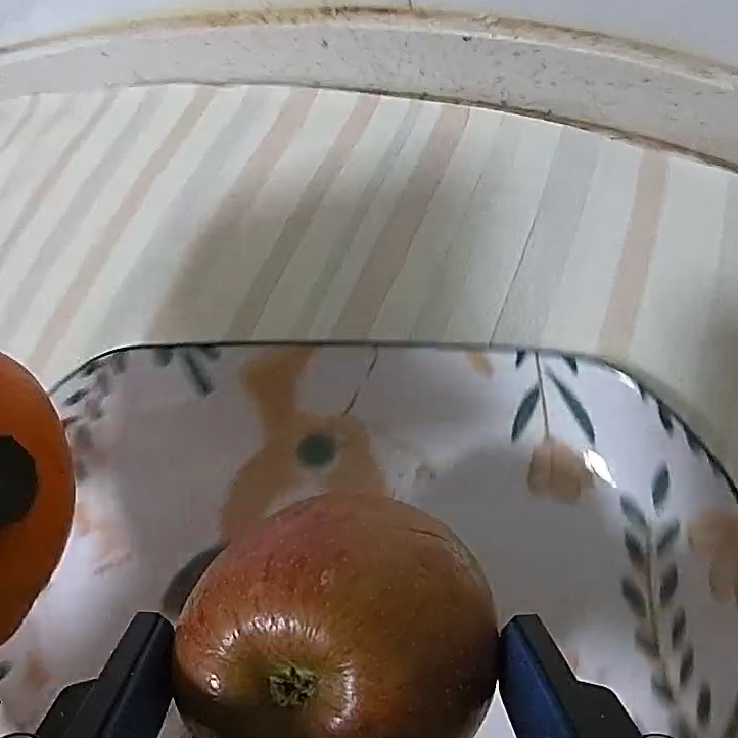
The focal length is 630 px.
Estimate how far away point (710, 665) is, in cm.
15.0
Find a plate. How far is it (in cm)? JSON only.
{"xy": [645, 474], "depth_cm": 17.7}
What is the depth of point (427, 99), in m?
0.27
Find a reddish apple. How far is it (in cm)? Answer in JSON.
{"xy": [334, 648], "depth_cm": 9.3}
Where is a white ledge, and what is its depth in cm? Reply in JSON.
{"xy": [441, 45], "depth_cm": 23.0}
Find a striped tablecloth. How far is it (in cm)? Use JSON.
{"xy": [339, 209], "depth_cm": 25.6}
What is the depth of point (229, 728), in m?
0.10
